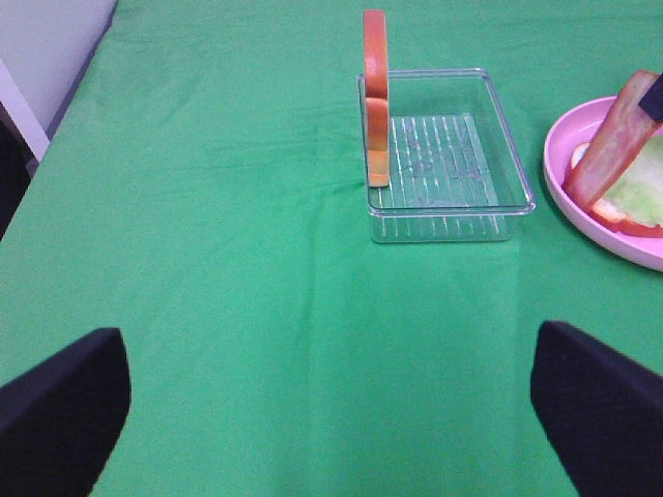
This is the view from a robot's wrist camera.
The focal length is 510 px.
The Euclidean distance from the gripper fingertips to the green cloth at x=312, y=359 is 27 centimetres.
